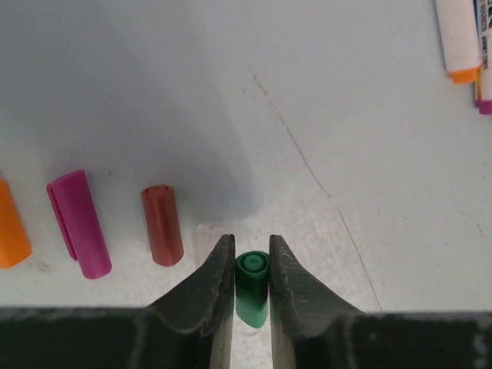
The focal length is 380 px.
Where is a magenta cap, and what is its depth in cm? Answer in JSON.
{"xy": [70, 195], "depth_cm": 13.2}
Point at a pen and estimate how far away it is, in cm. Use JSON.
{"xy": [457, 20], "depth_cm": 14.9}
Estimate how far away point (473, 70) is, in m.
0.16
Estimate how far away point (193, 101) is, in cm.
14.2
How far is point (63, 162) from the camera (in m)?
0.14
